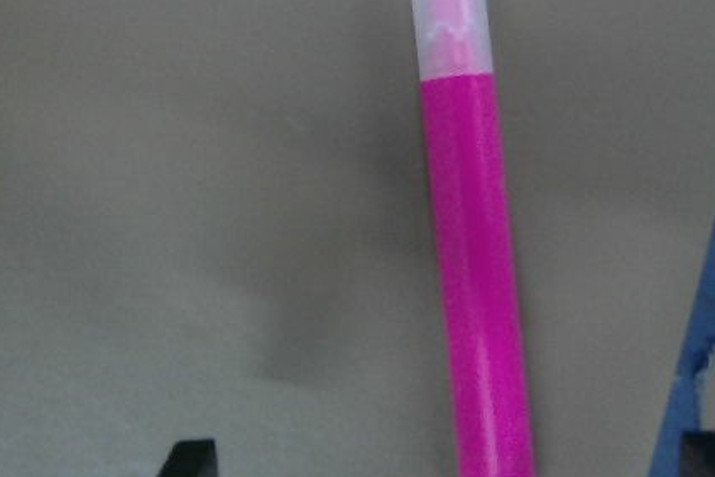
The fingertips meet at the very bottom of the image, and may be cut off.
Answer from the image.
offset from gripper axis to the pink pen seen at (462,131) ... right: 0.2 inches; up: 2.6 inches
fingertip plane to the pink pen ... 0.3 inches
